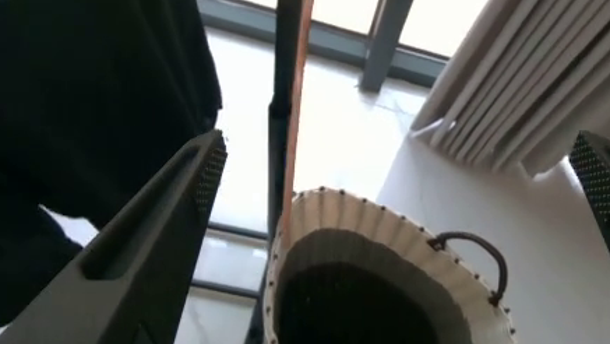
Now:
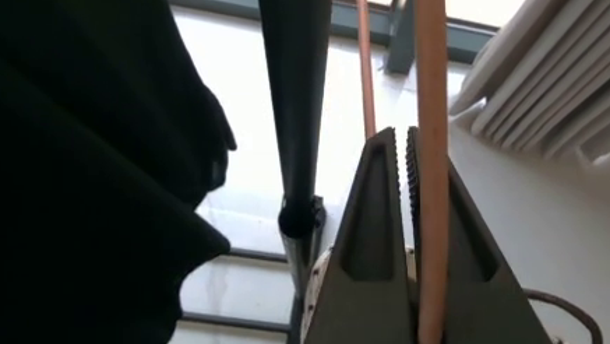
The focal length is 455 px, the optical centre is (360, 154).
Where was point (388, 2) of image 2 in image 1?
[366, 31]
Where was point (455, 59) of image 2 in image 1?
[419, 83]
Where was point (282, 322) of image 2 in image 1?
[252, 289]
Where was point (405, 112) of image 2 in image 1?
[377, 123]
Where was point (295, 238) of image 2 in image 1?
[279, 119]
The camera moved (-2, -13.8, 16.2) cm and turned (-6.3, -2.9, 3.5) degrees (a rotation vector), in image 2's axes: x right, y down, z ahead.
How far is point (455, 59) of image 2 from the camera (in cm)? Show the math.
Match in image 1: (419, 83)
Lens distortion: small
With the camera's turn undone = (419, 83) rotated by (6.3, 2.9, -3.5) degrees = (438, 26)
Disparity in y = 26 - 59 = -33 px
Pixels from centre = 26 - 154 = -128 px
Depth = (focal length * move down - pixels from centre * move ahead) / disparity = (455 * (-13.8) - (-128) * 16.2) / (-33) = (-6279 - (-2073.6)) / (-33) = -4205.4 / (-33) = 127.4 cm
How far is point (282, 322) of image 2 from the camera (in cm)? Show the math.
Match in image 1: (252, 289)
Lens distortion: small
With the camera's turn undone = (252, 289) rotated by (6.3, 2.9, -3.5) degrees = (285, 240)
Disparity in y = 240 - 322 = -82 px
Pixels from centre = 240 - 154 = 86 px
Depth = (focal length * move down - pixels from centre * move ahead) / disparity = (455 * (-13.8) - 86 * 16.2) / (-82) = (-6279 - 1393.2) / (-82) = -7672.2 / (-82) = 93.6 cm
